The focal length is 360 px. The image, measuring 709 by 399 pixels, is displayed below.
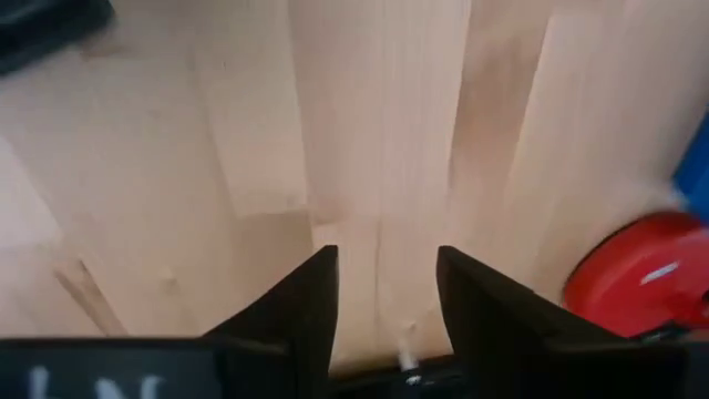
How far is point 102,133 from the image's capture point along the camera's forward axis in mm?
179

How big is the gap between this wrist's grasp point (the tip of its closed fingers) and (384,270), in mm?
174

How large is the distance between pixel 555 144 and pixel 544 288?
0.525ft

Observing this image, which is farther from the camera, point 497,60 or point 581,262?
point 581,262

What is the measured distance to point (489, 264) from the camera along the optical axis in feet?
0.991

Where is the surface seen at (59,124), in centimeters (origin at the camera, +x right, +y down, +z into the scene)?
(-14.3, -3.7, 17.3)

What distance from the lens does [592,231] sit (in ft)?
1.029

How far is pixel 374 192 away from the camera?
236 millimetres

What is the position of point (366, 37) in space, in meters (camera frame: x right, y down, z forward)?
(0.006, -0.085, 0.185)

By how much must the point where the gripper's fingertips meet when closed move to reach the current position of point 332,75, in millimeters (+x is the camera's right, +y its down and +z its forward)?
(-22, -85, 81)

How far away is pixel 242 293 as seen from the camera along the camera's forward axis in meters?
0.260

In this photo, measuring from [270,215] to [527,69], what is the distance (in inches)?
7.17

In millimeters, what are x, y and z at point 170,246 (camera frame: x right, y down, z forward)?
(-116, 29, 225)

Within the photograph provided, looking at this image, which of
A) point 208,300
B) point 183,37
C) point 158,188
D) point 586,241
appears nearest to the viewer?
point 183,37

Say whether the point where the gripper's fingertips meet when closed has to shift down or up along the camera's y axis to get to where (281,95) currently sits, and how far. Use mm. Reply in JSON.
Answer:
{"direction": "up", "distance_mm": 74}

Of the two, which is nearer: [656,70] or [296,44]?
[296,44]

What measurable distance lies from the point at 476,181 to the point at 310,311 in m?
0.209

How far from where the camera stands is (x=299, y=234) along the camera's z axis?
24.2 centimetres

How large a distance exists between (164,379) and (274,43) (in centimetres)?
17.2

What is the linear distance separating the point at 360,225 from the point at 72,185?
0.168 meters

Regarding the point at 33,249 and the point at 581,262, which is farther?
the point at 581,262

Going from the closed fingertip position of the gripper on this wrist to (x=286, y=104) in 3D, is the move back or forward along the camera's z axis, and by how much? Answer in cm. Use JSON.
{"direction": "forward", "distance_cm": 8.3}

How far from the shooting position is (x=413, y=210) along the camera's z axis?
25.1cm

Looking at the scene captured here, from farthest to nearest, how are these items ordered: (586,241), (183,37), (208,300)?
(586,241)
(208,300)
(183,37)

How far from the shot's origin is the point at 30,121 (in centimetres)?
17.0

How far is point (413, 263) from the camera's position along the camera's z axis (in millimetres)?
281

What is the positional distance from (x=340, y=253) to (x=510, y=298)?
192 mm
